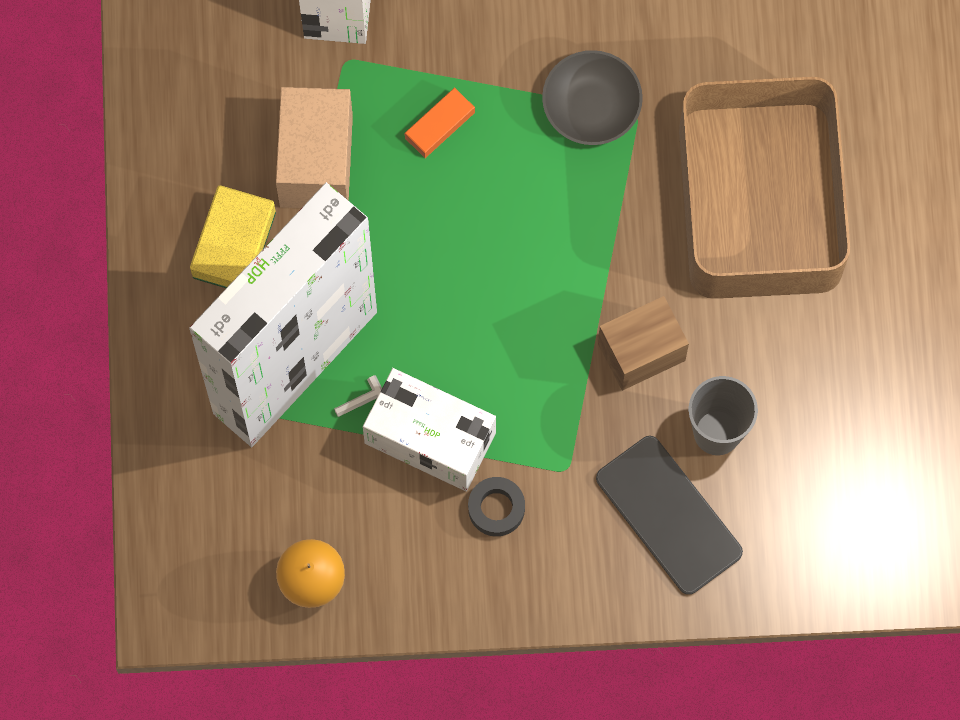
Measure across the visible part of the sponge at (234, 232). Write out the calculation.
Physical size ≈ 9.8 cm
Edges: (217, 285), (248, 194)
Apparent size = √((248 − 217)² + (285 − 194)²) = 96 px
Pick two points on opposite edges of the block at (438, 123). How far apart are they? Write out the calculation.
Physical size ≈ 7.3 cm
Edges: (414, 146), (465, 99)
Apparent size = √((465 − 414)² + (146 − 99)²) = 69 px
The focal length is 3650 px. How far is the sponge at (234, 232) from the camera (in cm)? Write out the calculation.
Distance = focal length × physical size / apparent size = 3650 × 9.8 / 96 = 372.6 cm
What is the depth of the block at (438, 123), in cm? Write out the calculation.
Distance = focal length × physical size / apparent size = 3650 × 7.3 / 69 = 386.2 cm
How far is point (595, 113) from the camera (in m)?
3.741
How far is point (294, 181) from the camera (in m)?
3.640
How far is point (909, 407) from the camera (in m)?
3.664
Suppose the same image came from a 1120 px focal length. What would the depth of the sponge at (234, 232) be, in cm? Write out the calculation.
Distance = focal length × physical size / apparent size = 1120 × 9.8 / 96 = 114.3 cm
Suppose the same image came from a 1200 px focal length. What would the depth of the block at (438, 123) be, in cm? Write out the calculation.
Distance = focal length × physical size / apparent size = 1200 × 7.3 / 69 = 127.0 cm
